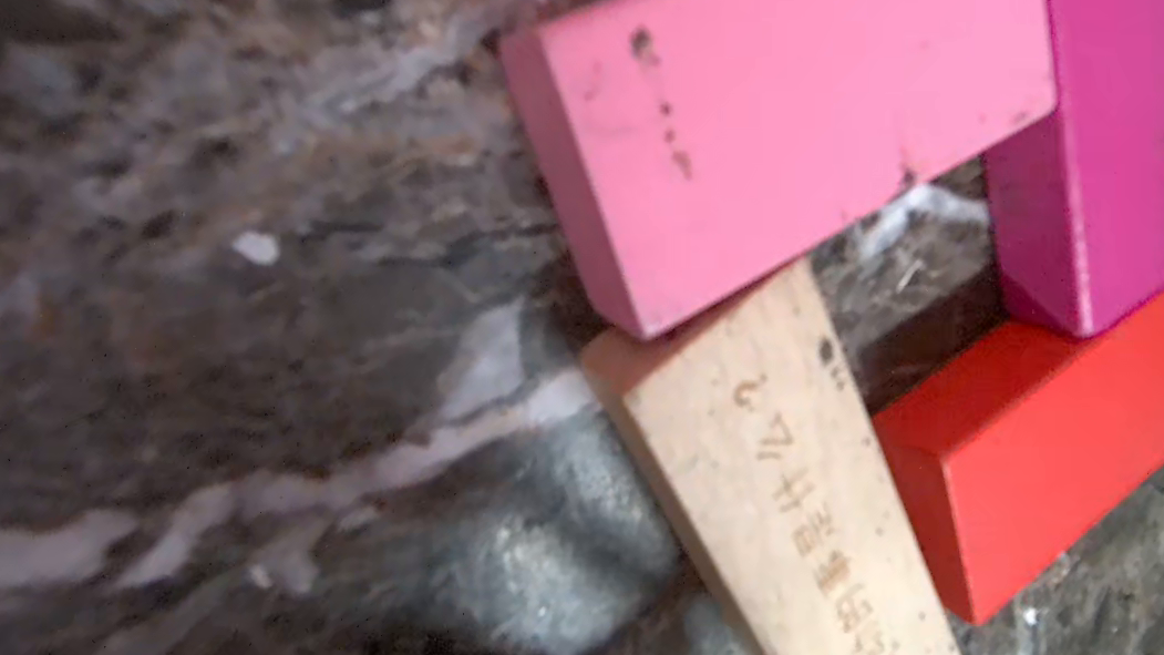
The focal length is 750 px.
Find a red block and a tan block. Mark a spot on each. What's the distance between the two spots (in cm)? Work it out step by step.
Red block: pixel (1057, 440), depth ≈ 10.6 cm
Tan block: pixel (789, 517), depth ≈ 8.7 cm
Gap in the image plane ≈ 4.2 cm
Depth gap = 10.6 - 8.7 = 1.9 cm
Distance = √(gap in the image plane² + depth gap²) = √(4.2² + 1.9²) = 4.6 cm
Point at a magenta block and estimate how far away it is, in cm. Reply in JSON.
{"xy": [1106, 68], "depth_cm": 9.5}
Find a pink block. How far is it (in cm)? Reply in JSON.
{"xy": [789, 90], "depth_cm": 7.4}
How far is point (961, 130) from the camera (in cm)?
8.6
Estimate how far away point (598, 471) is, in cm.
9.1
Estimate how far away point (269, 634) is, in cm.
7.7
